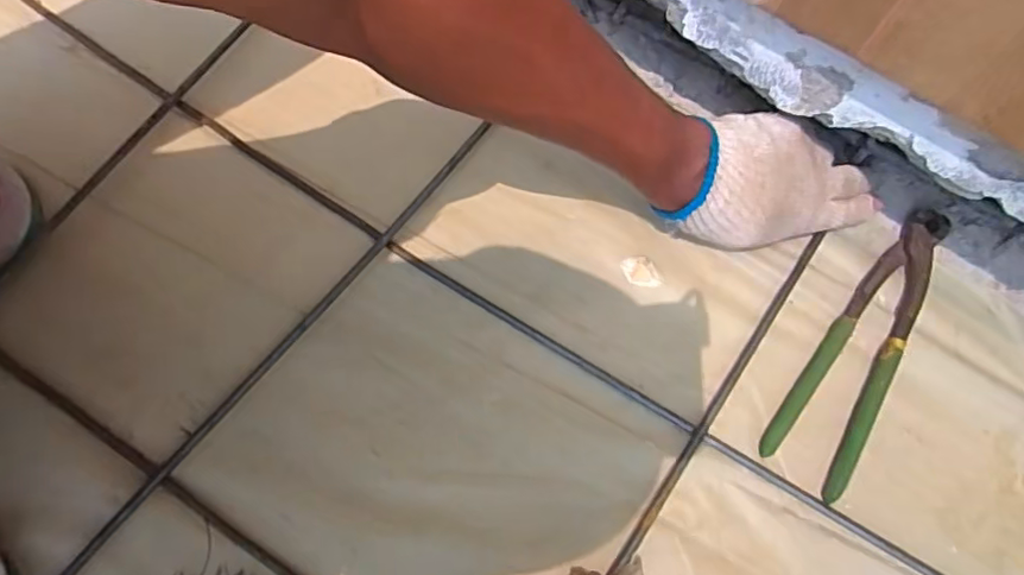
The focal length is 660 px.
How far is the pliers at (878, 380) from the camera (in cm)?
47.3
